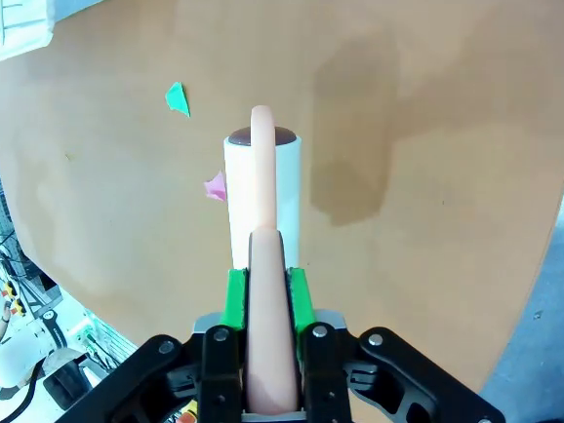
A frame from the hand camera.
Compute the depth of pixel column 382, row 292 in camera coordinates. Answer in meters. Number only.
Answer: 0.300
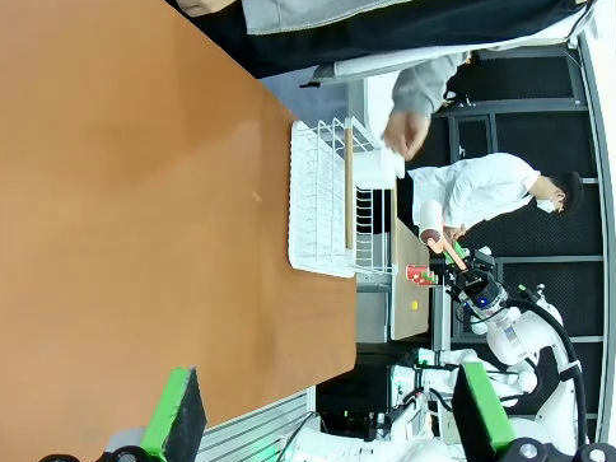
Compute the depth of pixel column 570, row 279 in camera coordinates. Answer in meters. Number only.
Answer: 3.270
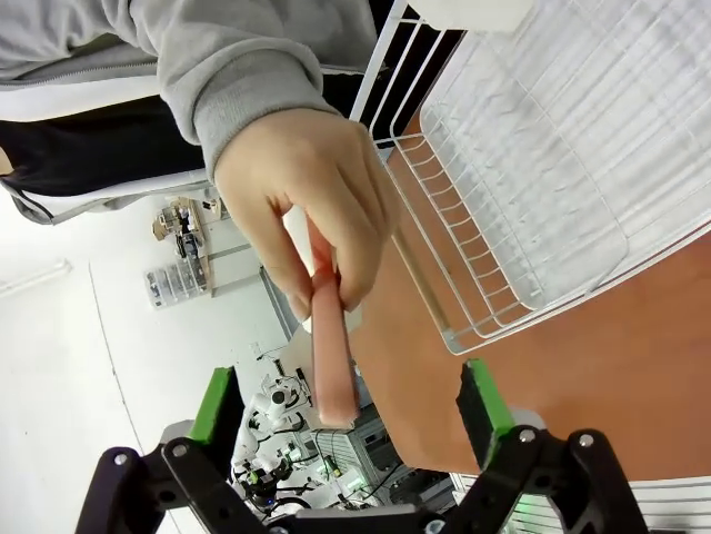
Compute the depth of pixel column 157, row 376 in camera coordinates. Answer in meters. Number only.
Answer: 4.722
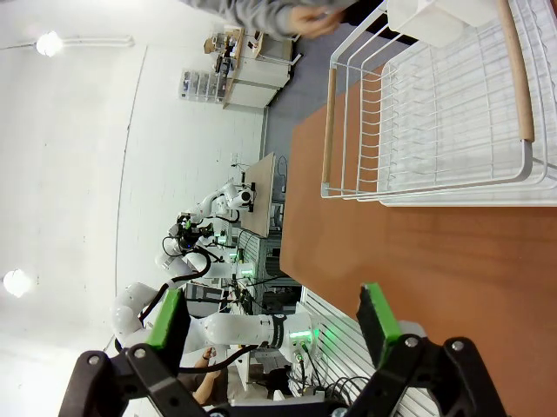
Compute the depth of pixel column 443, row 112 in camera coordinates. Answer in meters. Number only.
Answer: 0.462
